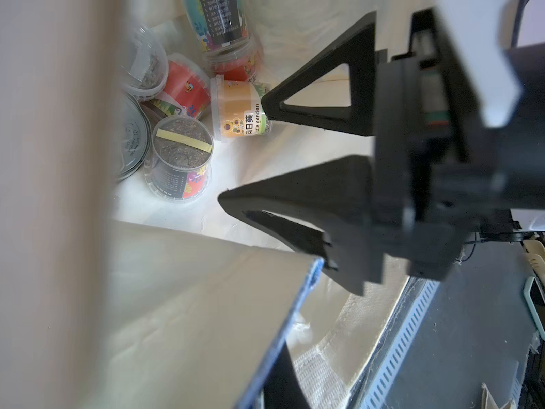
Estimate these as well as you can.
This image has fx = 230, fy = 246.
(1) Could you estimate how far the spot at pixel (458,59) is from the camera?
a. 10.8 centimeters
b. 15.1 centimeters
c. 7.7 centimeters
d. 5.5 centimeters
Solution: c
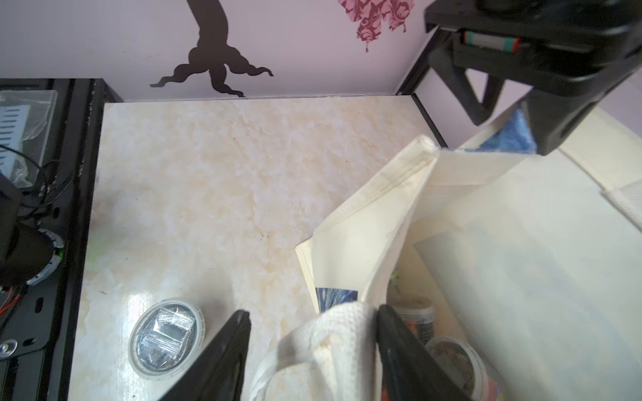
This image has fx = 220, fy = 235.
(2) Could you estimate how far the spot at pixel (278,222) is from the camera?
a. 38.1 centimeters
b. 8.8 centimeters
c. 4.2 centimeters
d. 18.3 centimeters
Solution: a
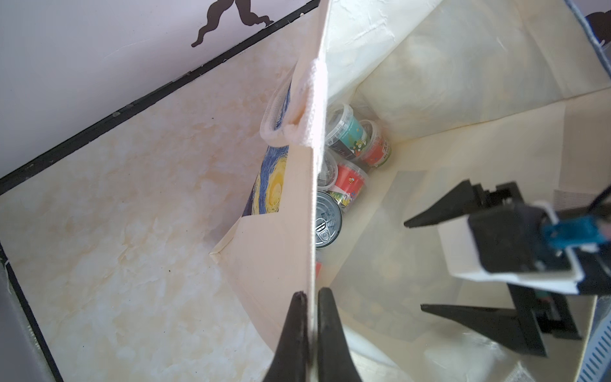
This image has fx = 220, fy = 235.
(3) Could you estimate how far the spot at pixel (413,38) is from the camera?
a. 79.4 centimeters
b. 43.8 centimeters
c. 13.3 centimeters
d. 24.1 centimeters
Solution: d
